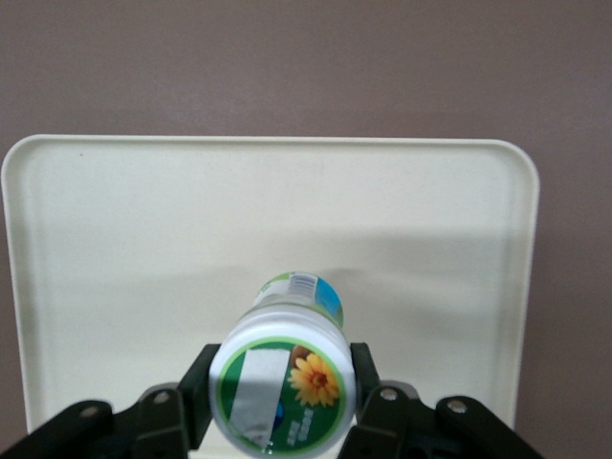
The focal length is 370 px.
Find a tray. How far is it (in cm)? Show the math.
Position in the image: (147, 241)
Edge pixels: (13, 282), (528, 278)
Span in the image = √((528 - 13)² + (282 - 278)²) = 515 px
Actual span ≈ 39.0 cm
Distance from the camera = focal length × actual span / span in the image = 370 × 39.0 / 515 = 28.0 cm
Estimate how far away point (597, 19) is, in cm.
24.5
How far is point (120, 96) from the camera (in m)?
0.268
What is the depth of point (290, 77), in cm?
26.0
